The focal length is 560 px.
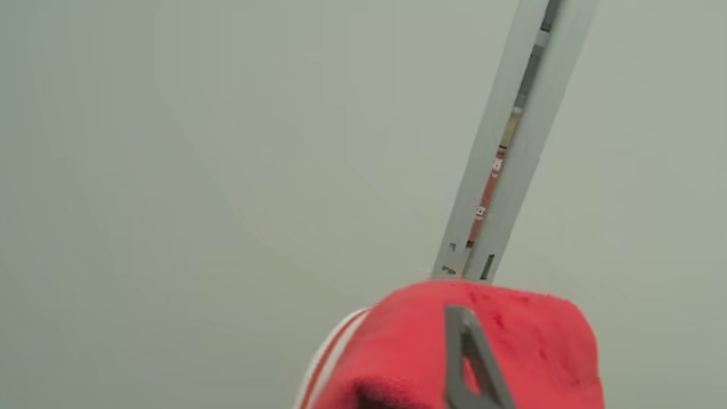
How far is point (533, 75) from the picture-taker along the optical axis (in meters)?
0.639

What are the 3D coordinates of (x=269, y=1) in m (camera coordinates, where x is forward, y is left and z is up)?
(0.577, 0.089, 0.194)

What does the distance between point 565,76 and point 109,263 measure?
541mm

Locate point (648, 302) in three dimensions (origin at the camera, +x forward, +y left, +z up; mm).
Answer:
(710, -384, -131)

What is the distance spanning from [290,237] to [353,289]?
98 millimetres

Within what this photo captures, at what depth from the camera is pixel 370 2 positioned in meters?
0.590

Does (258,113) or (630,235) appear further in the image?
(630,235)

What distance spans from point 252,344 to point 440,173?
0.300 metres

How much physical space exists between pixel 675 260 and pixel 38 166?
2.456 feet

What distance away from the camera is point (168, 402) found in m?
0.667

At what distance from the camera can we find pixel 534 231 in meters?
0.670

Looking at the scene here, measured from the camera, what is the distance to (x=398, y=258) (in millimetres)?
662

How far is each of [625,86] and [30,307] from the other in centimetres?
70.5

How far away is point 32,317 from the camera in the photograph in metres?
0.624

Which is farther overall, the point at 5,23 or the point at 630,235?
the point at 630,235

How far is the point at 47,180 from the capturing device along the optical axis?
23.34 inches

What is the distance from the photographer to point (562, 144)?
647mm

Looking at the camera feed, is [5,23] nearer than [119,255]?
Yes

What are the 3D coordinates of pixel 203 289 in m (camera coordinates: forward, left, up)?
(0.642, 0.180, -0.098)

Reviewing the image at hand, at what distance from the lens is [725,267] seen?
2.326 feet

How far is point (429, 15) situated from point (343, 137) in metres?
0.154
